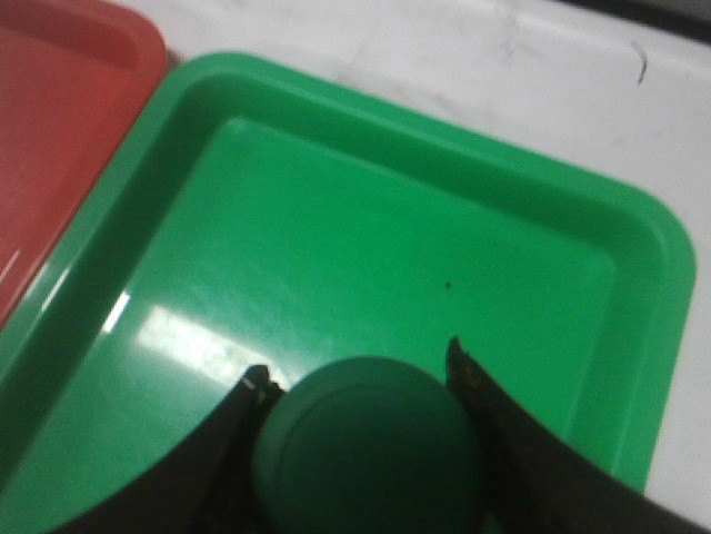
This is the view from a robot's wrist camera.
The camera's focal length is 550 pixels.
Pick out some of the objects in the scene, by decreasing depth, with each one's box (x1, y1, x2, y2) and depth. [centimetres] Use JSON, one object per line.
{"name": "red plastic tray", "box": [0, 0, 166, 326], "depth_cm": 30.4}
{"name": "green plastic tray", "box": [0, 53, 693, 534], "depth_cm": 27.8}

